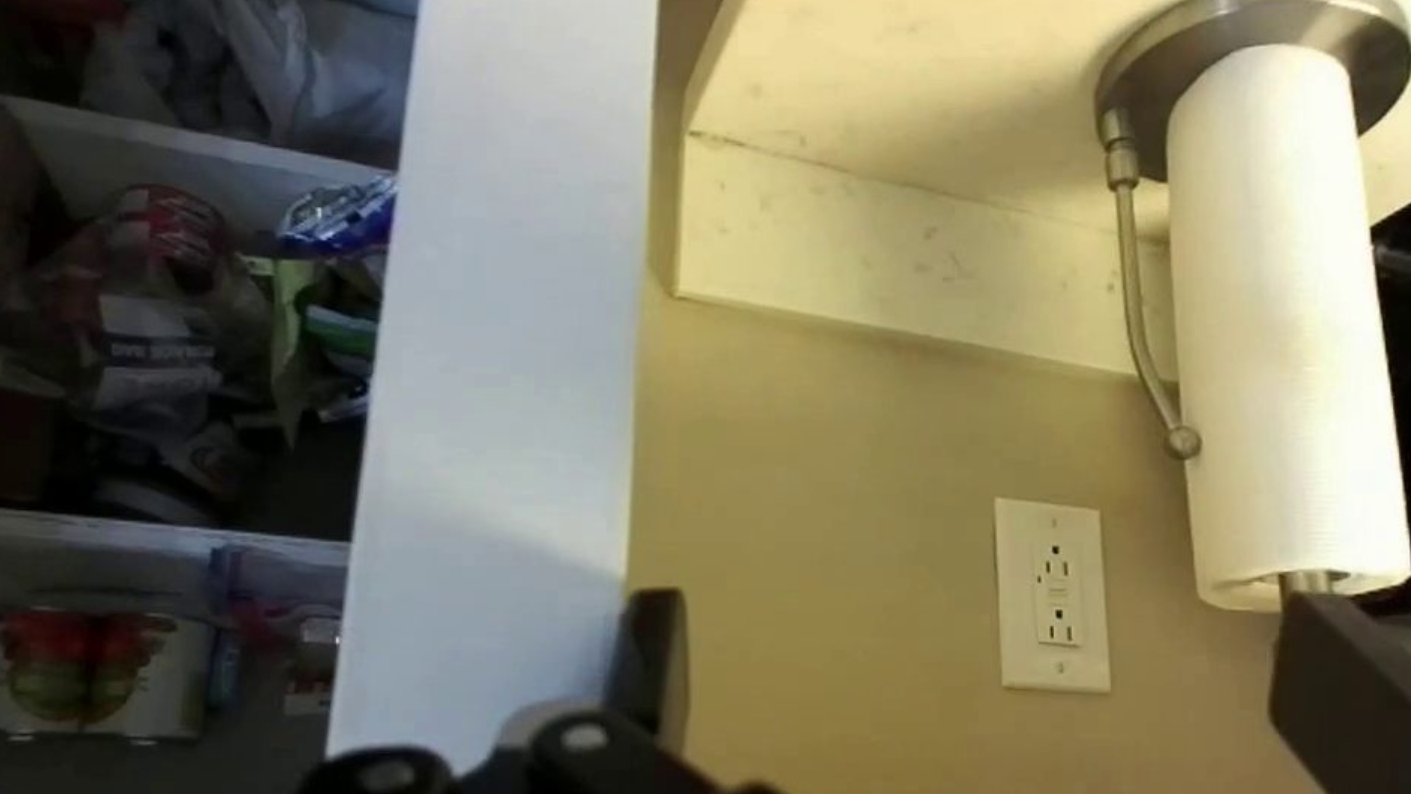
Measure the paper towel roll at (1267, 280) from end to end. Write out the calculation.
True span: about 29.1 cm
Endpoints: (1239, 52), (1304, 569)
Span in the image = sqrt((1304 - 1239)^2 + (569 - 52)^2) = 521 px
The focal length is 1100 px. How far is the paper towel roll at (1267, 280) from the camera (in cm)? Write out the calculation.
Depth = focal length * true span / span in the image = 1100 * 29.1 / 521 = 61.4 cm
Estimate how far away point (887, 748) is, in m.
0.68
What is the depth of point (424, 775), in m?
0.11
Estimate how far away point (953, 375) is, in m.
0.76
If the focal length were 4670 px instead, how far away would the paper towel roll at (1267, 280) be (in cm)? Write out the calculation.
Depth = focal length * true span / span in the image = 4670 * 29.1 / 521 = 260.8 cm
